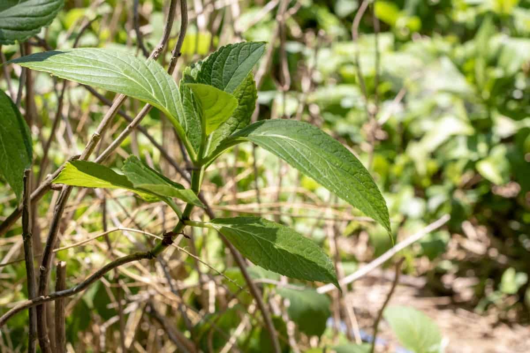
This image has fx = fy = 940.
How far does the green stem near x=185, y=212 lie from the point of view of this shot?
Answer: 57.2 cm
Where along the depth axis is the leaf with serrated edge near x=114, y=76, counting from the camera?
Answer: 56.0 cm
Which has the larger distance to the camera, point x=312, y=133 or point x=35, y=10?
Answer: point x=35, y=10
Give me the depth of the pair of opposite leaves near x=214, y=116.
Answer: 57.4 cm
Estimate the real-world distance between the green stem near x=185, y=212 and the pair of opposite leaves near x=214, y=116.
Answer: 6.1 cm
